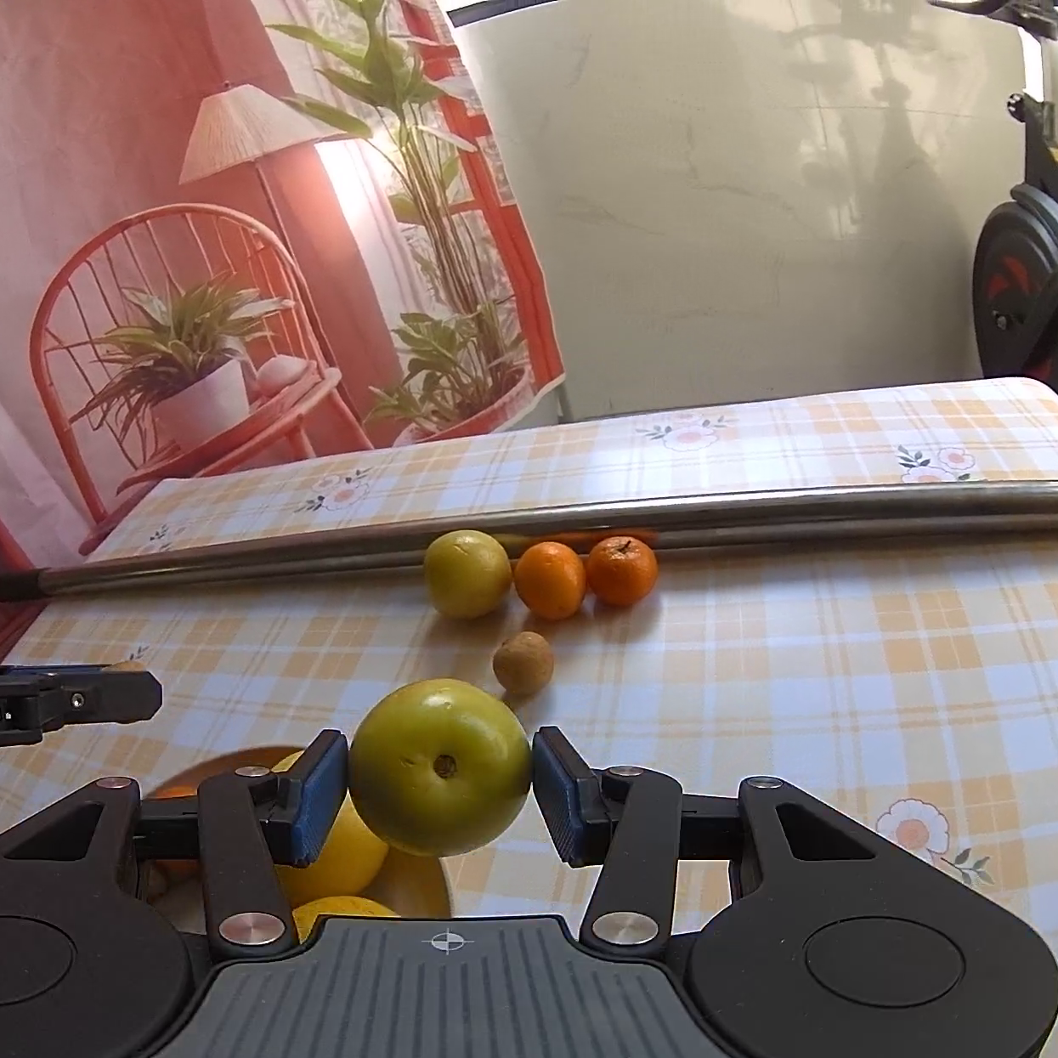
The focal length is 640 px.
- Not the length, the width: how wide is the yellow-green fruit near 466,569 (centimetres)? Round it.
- 4 centimetres
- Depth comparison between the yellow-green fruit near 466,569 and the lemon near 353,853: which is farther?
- the yellow-green fruit
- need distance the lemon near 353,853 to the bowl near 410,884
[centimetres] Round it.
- 3 centimetres
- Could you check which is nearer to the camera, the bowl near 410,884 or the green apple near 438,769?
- the green apple
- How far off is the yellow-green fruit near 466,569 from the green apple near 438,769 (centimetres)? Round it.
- 20 centimetres
